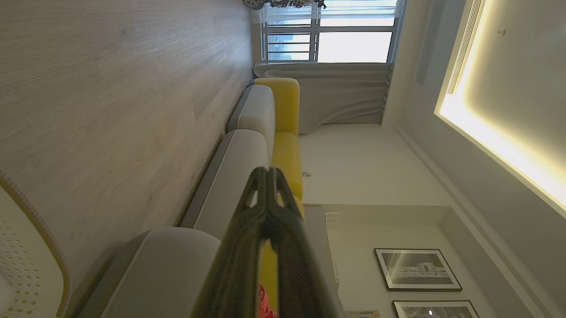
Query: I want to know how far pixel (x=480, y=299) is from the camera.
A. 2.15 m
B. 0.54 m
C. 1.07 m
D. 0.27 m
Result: A
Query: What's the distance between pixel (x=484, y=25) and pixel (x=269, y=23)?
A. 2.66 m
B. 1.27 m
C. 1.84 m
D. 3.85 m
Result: A
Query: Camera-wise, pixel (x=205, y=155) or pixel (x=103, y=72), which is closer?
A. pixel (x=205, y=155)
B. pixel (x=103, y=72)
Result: B
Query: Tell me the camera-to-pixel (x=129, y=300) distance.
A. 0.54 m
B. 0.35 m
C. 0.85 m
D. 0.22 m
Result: A
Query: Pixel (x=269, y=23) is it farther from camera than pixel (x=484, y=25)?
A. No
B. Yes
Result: B
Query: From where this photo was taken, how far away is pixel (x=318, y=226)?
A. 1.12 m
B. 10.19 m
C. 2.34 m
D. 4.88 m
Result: C
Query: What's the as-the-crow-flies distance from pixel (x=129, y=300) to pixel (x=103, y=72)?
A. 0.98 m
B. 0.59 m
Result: B
